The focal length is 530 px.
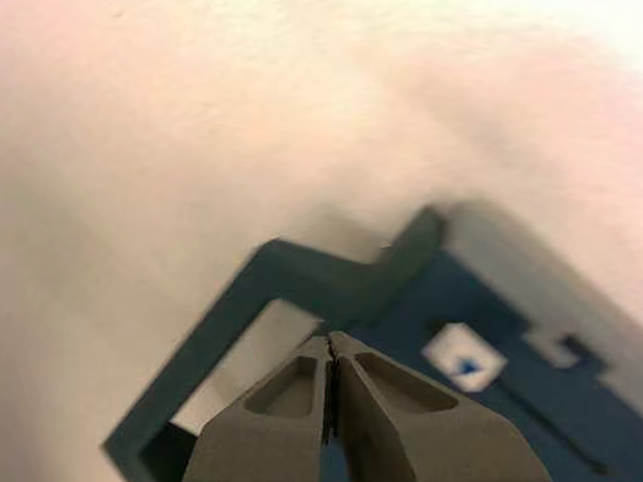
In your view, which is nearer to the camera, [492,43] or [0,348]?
[492,43]

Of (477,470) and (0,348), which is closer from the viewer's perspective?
(477,470)

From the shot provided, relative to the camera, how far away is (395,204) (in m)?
0.247

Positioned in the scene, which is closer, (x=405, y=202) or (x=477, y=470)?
(x=477, y=470)

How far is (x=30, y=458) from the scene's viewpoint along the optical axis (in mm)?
332

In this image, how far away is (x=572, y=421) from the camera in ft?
0.544

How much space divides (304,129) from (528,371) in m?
0.147

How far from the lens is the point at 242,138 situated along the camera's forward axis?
10.18 inches

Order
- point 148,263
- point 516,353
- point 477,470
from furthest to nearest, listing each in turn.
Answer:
point 148,263, point 516,353, point 477,470

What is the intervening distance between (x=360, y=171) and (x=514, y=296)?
10.7 centimetres

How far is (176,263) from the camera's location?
0.916ft

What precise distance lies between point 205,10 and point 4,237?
181 mm

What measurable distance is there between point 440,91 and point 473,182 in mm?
43

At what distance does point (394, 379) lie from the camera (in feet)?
0.342

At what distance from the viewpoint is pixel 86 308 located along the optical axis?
0.981ft

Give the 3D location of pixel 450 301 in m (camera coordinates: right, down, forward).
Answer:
(0.040, 0.019, 0.166)

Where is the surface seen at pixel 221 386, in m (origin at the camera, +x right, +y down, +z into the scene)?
(-0.055, 0.081, 0.286)

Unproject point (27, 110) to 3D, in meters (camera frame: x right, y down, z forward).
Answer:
(-0.164, -0.073, 0.285)

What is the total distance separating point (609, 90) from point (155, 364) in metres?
0.262

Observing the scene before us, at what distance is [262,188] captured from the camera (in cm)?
26.0

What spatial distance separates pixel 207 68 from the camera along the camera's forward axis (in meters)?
0.257

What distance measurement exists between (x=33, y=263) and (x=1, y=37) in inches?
5.02

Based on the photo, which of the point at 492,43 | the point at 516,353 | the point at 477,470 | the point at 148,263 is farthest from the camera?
the point at 148,263
